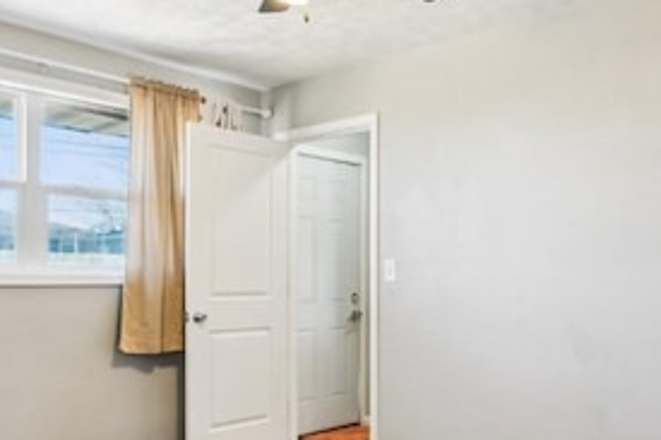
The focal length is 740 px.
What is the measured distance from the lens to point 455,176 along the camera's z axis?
12.8 feet

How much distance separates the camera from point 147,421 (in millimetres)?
4249

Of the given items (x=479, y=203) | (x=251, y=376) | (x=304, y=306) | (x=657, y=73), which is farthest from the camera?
(x=304, y=306)

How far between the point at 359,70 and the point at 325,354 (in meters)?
2.15

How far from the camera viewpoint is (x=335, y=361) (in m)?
5.55

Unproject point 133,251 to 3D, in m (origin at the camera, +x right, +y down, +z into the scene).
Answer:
(-1.06, 0.18, 4.14)

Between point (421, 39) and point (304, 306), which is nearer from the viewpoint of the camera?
point (421, 39)

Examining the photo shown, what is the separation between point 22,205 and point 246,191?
1.25 metres

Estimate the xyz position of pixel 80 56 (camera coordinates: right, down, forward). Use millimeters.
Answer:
(-1304, -849, 4093)

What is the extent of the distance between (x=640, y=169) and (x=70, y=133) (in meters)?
2.90

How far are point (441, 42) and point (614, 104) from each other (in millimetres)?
1050

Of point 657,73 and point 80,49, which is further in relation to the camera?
point 80,49

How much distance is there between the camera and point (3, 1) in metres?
3.57

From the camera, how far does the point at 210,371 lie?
428cm

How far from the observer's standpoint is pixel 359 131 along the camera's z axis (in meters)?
4.42

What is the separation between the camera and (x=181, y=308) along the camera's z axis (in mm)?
4323

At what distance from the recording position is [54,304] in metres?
3.92

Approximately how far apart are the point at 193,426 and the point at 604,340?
7.54ft

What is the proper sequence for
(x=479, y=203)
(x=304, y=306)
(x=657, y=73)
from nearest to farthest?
1. (x=657, y=73)
2. (x=479, y=203)
3. (x=304, y=306)

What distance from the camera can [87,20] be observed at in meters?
3.79

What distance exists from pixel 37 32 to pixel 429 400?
2.77 meters

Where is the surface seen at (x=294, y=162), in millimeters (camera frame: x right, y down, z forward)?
(-225, -371, 4985)

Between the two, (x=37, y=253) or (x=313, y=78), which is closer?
(x=37, y=253)
